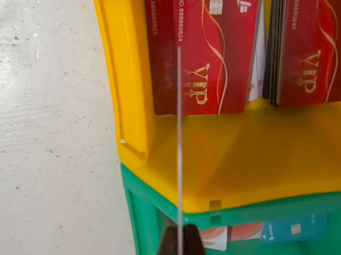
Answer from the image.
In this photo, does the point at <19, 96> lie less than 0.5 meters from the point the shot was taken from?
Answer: Yes.
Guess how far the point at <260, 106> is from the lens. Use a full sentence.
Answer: From where the picture was taken, the point at <260, 106> is about 0.219 meters away.
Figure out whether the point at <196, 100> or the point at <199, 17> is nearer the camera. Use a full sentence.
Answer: Measured from the camera, the closer of the point at <199, 17> and the point at <196, 100> is the point at <199, 17>.
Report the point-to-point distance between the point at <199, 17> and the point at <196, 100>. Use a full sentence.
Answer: The distance from the point at <199, 17> to the point at <196, 100> is 0.056 meters.
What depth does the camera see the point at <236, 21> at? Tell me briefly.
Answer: The point at <236, 21> is at a depth of 0.178 meters.
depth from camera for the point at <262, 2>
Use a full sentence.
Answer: Along the camera's viewing axis, the point at <262, 2> is 0.178 meters out.
